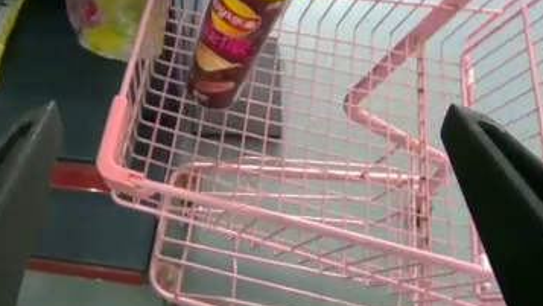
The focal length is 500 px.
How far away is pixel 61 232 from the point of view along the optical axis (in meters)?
0.95

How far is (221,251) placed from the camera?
1060 millimetres

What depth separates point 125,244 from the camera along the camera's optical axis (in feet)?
3.15

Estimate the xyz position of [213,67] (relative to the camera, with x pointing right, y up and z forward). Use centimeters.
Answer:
(-5.9, 8.4, 49.2)

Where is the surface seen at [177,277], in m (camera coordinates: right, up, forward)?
(-0.186, -0.242, 0.960)

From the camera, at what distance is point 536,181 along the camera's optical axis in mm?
99

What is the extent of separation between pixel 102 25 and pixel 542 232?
636mm

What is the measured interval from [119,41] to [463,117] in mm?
605

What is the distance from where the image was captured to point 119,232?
0.96 m

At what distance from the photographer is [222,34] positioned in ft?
1.47

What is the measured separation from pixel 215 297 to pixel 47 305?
1.156 feet

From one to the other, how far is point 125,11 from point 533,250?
24.10 inches

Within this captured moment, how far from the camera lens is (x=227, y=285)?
1.05 m

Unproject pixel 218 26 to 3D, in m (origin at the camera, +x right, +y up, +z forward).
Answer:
(-0.049, 0.112, 0.441)

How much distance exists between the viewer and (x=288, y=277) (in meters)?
1.11

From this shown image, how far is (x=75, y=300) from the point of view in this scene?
1021mm
